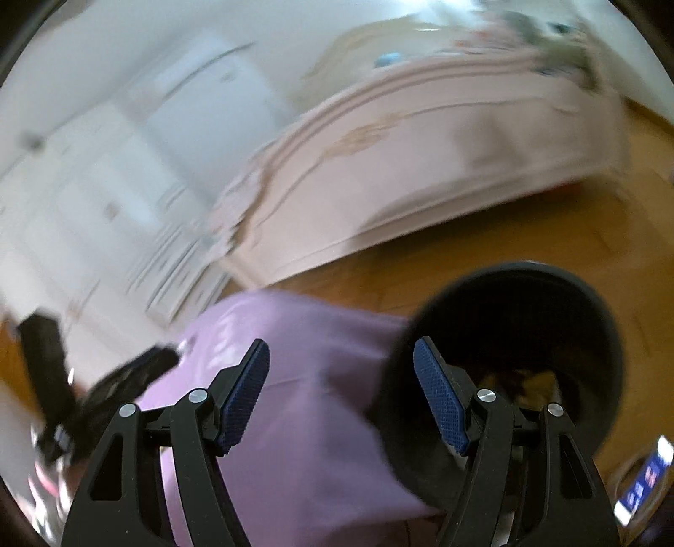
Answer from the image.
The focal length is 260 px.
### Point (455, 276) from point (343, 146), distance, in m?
0.60 metres.

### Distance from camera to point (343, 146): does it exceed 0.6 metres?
Yes.

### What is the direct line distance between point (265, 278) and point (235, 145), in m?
1.91 metres.

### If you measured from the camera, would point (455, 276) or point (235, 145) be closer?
Point (455, 276).

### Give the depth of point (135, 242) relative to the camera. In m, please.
1.75 metres.

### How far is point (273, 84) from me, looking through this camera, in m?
2.27 metres.

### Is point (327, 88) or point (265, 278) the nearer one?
Point (265, 278).

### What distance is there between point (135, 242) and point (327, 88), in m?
2.43 metres.

